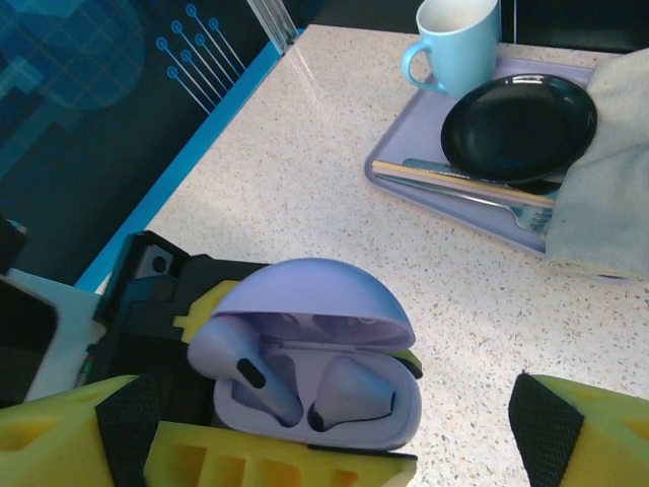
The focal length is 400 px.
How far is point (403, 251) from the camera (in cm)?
43.0
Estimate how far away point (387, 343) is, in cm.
9.1
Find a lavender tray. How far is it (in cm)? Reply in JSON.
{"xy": [405, 188], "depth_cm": 46.0}
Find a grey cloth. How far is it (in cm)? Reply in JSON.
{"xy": [608, 172], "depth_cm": 33.6}
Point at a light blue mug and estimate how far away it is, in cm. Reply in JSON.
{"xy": [456, 41], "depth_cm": 40.5}
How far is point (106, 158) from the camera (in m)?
0.620
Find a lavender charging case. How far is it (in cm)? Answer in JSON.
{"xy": [385, 432], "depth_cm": 8.3}
